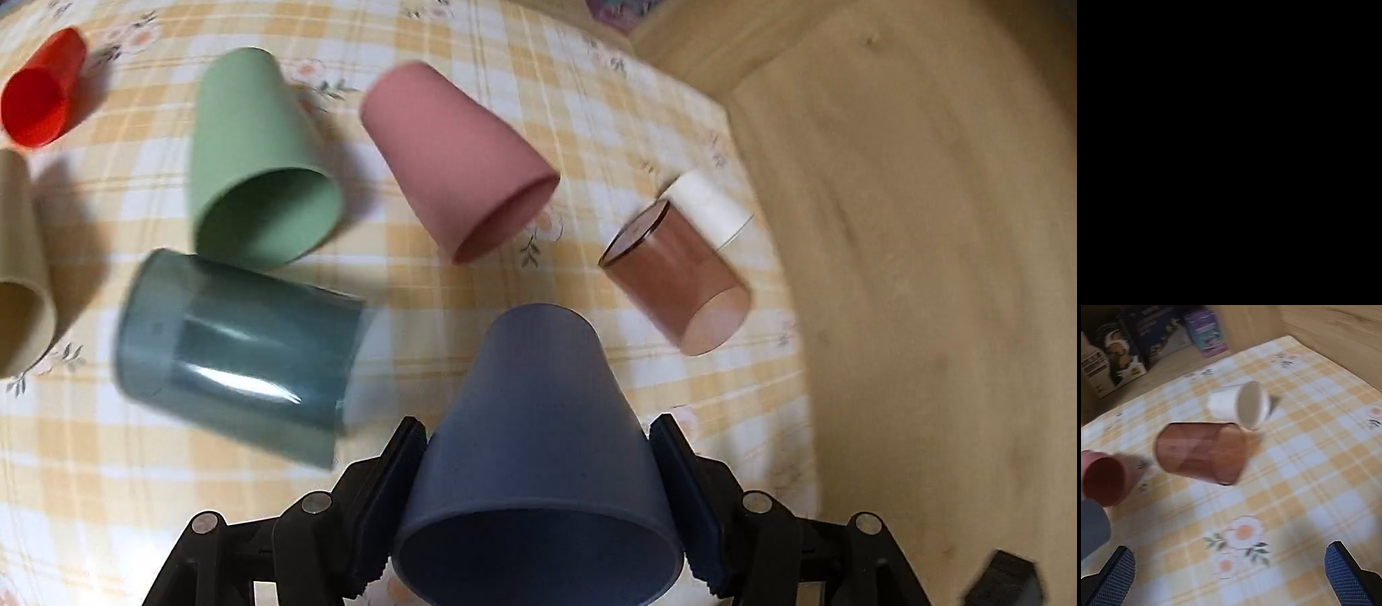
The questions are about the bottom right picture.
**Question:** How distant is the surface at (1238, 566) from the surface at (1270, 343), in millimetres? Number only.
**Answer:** 492

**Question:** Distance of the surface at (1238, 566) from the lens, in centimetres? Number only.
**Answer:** 22.6

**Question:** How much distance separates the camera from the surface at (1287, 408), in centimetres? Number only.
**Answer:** 37.1

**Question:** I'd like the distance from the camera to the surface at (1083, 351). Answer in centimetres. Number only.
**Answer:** 62.6

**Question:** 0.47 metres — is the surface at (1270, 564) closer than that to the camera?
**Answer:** yes

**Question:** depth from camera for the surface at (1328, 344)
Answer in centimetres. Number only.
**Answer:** 42.4

